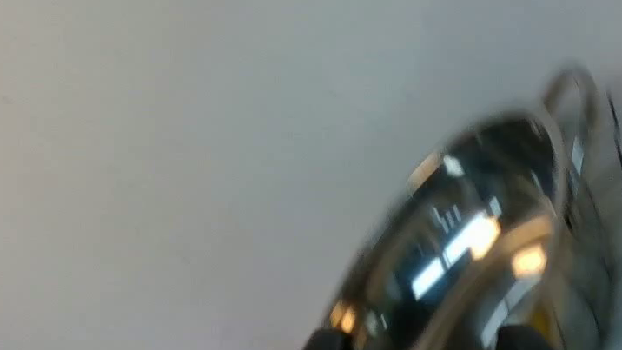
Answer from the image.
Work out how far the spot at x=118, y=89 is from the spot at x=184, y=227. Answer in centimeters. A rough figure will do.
14

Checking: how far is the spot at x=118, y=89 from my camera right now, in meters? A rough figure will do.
0.66

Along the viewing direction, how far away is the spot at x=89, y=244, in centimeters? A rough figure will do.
75

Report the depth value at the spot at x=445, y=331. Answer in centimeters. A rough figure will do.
60

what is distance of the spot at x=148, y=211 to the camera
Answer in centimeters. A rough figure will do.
72

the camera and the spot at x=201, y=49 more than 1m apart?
no

